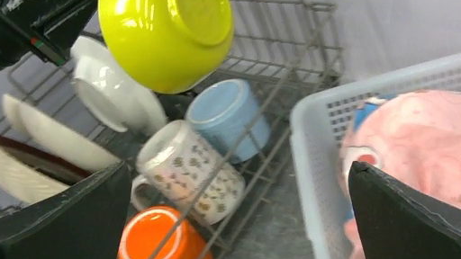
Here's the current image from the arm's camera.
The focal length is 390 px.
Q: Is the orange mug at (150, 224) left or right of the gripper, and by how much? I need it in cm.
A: Left 10.2 cm.
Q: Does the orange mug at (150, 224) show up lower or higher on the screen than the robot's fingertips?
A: Lower.
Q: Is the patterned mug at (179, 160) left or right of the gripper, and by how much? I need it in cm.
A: Left 7.3 cm.
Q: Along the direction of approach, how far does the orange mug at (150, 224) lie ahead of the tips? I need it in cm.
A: 10.9 cm.
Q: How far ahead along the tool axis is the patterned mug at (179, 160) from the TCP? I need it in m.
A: 0.175 m.
